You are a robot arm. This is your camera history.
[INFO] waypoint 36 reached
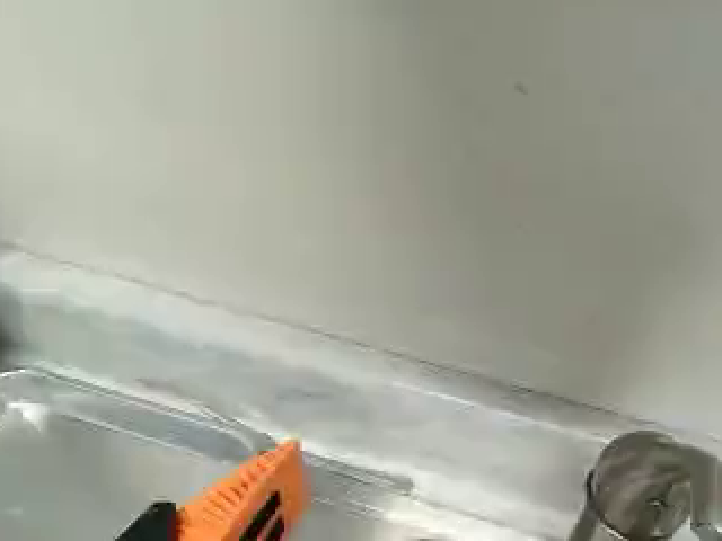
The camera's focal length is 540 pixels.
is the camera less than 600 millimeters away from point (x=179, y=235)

yes

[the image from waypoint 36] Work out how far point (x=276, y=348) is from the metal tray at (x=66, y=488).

The distance separating point (x=276, y=348) and the metal tray at (x=66, y=488) is roughly 187 millimeters.

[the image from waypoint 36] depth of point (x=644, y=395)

The estimated depth of point (x=644, y=395) from the camera is 323 millimeters.

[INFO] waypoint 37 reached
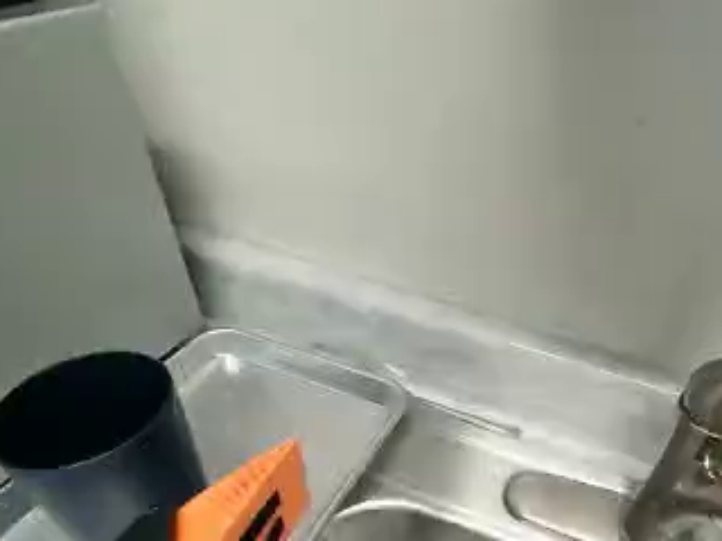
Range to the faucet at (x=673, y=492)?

From the viewpoint of this photo, the faucet at (x=673, y=492) is 316 millimeters away.

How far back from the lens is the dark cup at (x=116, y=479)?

The distance from the camera to the dark cup at (x=116, y=479) comes out to 325 millimeters.

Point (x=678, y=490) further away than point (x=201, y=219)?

no

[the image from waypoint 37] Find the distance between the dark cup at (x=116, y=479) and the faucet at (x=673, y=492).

distance from the dark cup at (x=116, y=479) to the faucet at (x=673, y=492) is roughly 337 millimeters

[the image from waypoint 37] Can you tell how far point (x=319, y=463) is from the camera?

In camera coordinates, point (x=319, y=463) has a depth of 494 millimeters.

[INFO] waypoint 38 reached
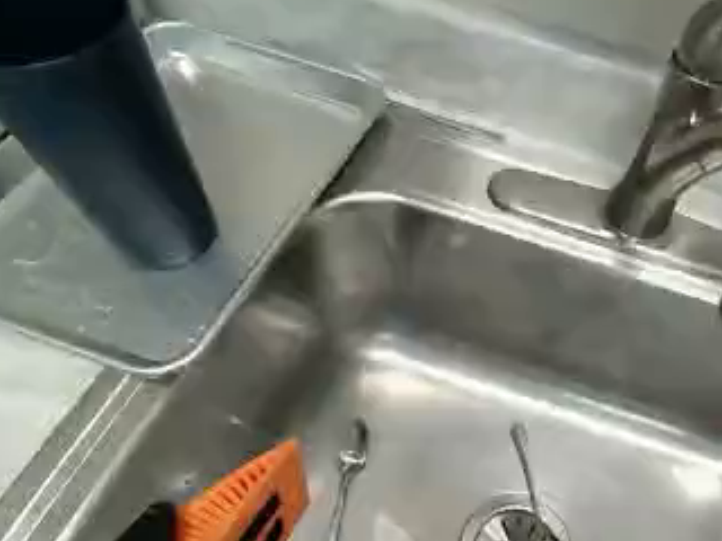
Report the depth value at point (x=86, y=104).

The camera sees point (x=86, y=104) at a depth of 338 millimeters.

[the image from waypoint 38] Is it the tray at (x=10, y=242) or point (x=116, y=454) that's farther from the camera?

Of the tray at (x=10, y=242) and point (x=116, y=454), the camera is farther from the tray at (x=10, y=242).

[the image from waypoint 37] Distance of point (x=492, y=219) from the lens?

The depth of point (x=492, y=219) is 452 millimeters.

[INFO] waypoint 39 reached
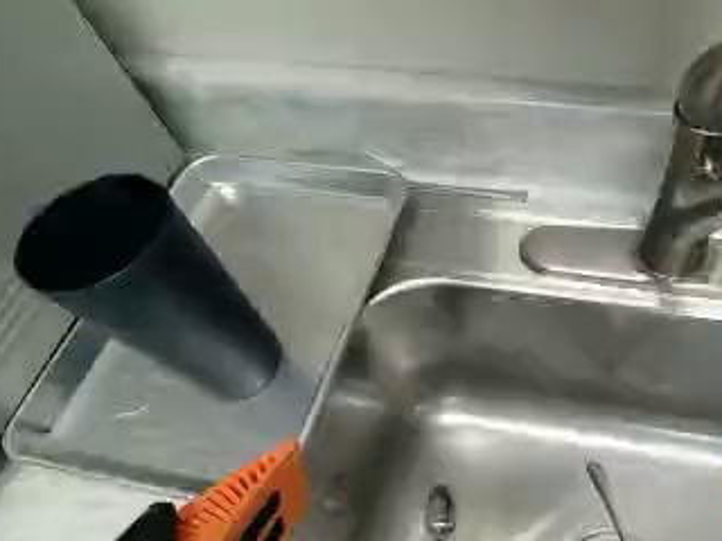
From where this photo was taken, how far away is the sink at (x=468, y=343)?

The picture puts the sink at (x=468, y=343) at a depth of 550 millimeters.

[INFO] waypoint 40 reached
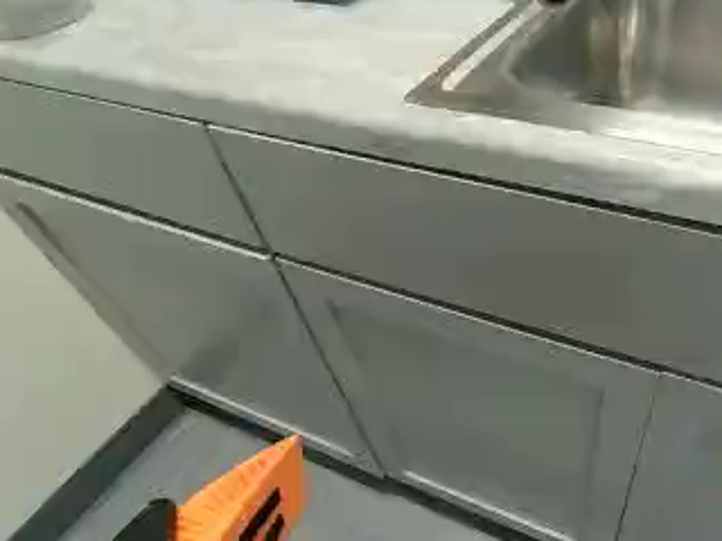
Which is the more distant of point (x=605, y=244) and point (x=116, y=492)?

From the camera's viewpoint, the farther of point (x=605, y=244) and point (x=116, y=492) is point (x=116, y=492).

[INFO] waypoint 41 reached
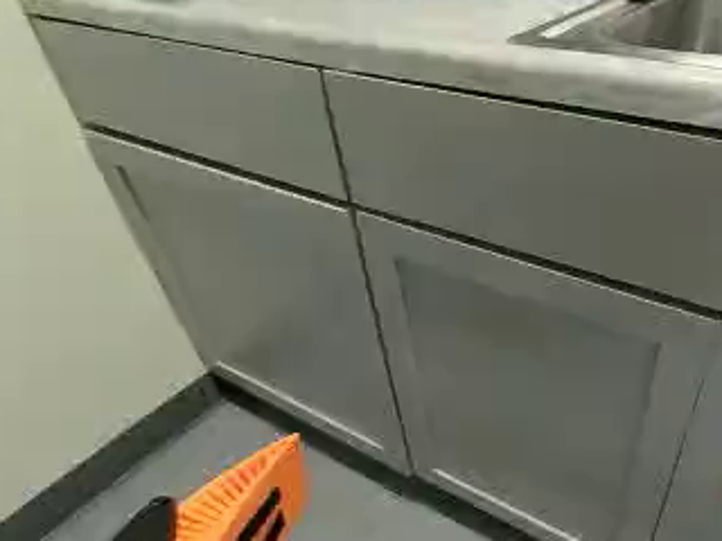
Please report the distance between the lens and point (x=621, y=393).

From the look of it, point (x=621, y=393) is 570 millimeters from the camera.

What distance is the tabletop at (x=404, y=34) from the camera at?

Looking through the camera, the tabletop at (x=404, y=34) is about 553 millimeters away.

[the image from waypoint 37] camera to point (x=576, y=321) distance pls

Measured from the camera, point (x=576, y=321) is 456 millimeters away.

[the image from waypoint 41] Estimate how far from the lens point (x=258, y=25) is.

Along the camera's viewing axis, point (x=258, y=25) is 665 millimeters out.

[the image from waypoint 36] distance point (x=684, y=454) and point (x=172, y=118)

A straight line from point (x=684, y=454) to point (x=172, y=118) would be 331 millimeters long.

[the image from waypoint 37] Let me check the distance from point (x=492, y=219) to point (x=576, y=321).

distance from point (x=492, y=219) to point (x=576, y=321) is roughly 119 millimeters

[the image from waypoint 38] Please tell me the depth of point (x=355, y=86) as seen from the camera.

The distance between the lens and point (x=355, y=86) is 543 millimeters.

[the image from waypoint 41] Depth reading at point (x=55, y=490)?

Point (x=55, y=490) appears at a camera distance of 1231 millimeters.

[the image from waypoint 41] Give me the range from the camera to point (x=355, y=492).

From the look of it, point (x=355, y=492) is 1132 millimeters from the camera.

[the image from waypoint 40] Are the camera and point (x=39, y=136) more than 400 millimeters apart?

yes

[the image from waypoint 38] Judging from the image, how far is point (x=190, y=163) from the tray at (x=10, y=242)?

The distance from point (x=190, y=163) to the tray at (x=10, y=242) is 159 millimeters.

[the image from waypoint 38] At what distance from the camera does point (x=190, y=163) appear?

Point (x=190, y=163) lies at roughly 421 millimeters from the camera.

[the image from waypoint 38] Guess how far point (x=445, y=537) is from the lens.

In camera coordinates, point (x=445, y=537) has a depth of 510 millimeters.

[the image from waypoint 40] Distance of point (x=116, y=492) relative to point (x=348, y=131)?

Measured point to point, point (x=348, y=131) and point (x=116, y=492) are 1151 millimeters apart.

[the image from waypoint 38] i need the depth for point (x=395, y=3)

Point (x=395, y=3) sits 504 millimeters from the camera.

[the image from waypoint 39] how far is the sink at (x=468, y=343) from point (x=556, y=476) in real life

The Euclidean distance from point (x=556, y=476) to the sink at (x=468, y=343) measures 182 millimeters.

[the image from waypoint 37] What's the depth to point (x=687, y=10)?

Measured from the camera, point (x=687, y=10) is 304 millimeters away.

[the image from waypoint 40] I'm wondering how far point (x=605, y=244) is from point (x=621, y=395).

The actual distance between point (x=621, y=395) and point (x=605, y=244) is close to 192 millimeters.

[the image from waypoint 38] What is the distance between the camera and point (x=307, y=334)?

Along the camera's viewing axis, point (x=307, y=334) is 559 millimeters out.

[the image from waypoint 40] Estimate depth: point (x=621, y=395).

The camera depth at point (x=621, y=395) is 485 millimeters.

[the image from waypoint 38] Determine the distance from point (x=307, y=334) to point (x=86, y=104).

Point (x=86, y=104) lies at a distance from point (x=307, y=334) of about 280 millimeters.

